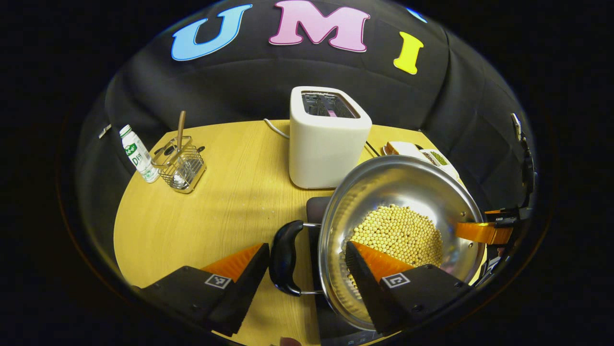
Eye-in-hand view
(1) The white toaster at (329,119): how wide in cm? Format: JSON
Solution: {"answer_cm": 11.4}
